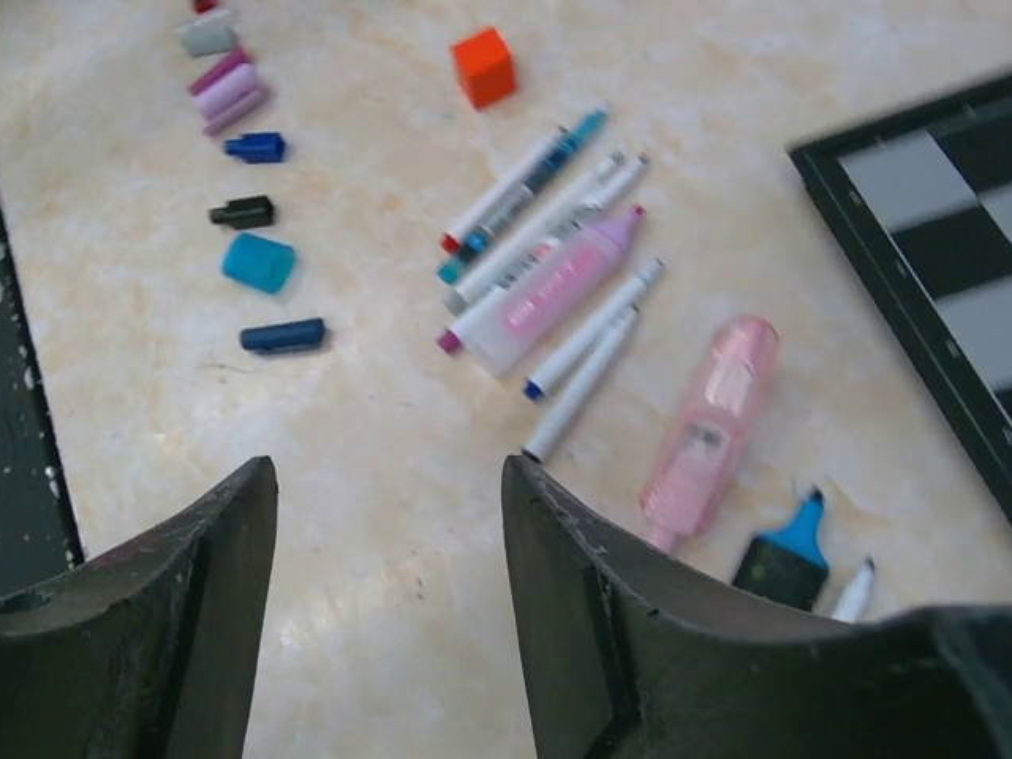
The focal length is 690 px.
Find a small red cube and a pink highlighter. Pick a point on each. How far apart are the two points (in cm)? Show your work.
Small red cube: at (483, 67), depth: about 33.9 cm
Pink highlighter: at (707, 429), depth: about 26.3 cm
Difference across the image: about 19.2 cm
Depth difference = 33.9 - 26.3 = 7.6 cm
Straight-line distance = sqrt(difference across the image^2 + depth difference^2) = sqrt(19.2^2 + 7.6^2) = 20.6 cm
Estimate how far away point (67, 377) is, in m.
0.36
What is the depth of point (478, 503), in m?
0.29
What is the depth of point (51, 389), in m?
0.36
